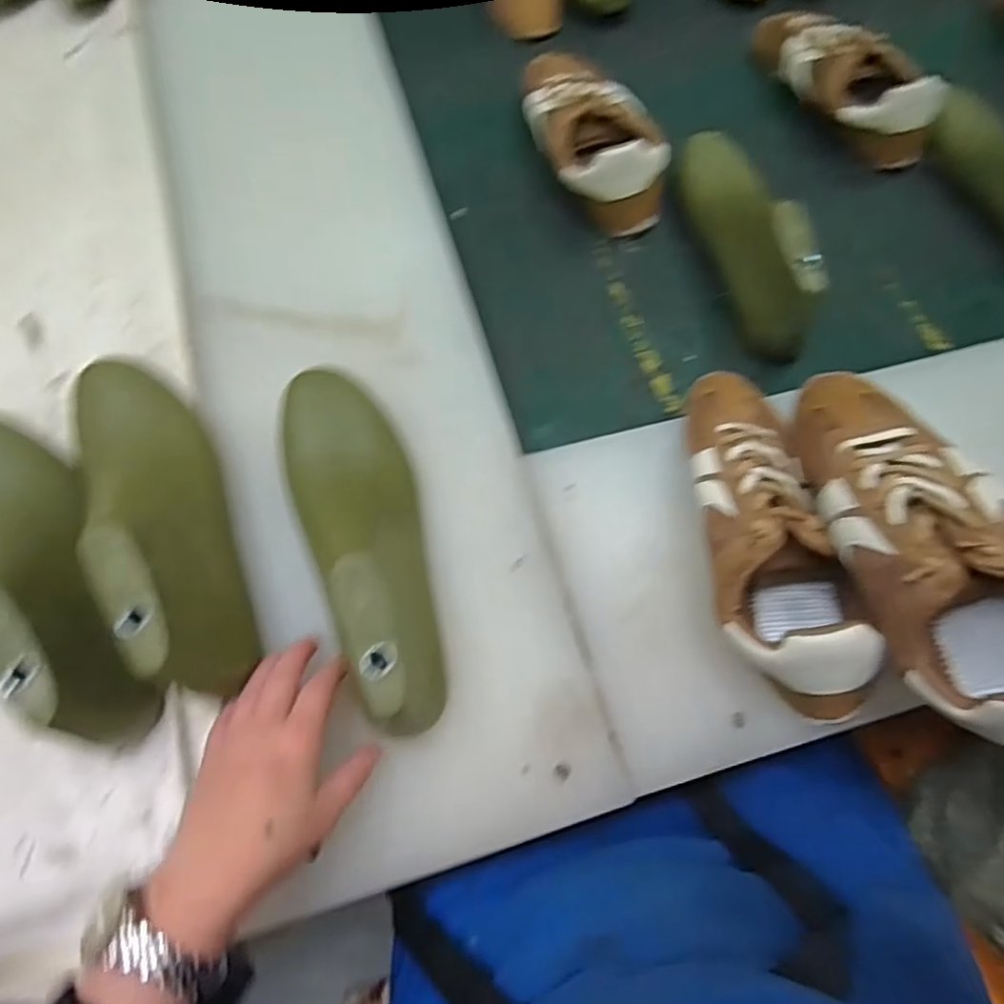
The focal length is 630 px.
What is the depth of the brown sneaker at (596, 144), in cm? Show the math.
Edge pixels: (537, 56), (656, 223)
Actual size across the line of sight ≈ 20.7 cm
Size in the image = √((656 - 537)² + (223 - 56)²) = 205 px
Depth = focal length × actual size / size in the image = 630 × 20.7 / 205 = 63.6 cm
